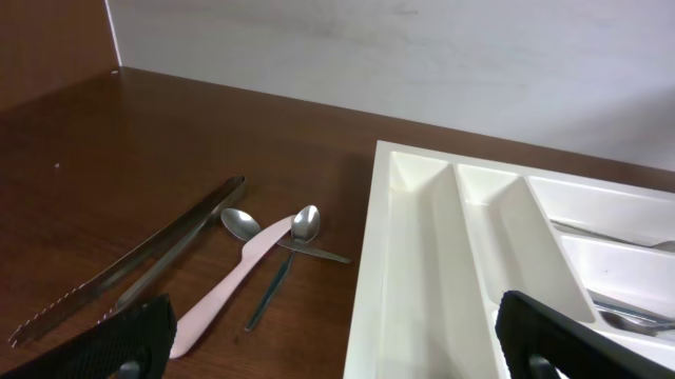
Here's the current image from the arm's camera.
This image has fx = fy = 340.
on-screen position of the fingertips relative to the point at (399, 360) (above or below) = Above.
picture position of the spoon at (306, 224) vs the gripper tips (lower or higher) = Higher.
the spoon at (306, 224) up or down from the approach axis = Down.
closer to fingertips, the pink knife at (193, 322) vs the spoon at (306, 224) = The pink knife.
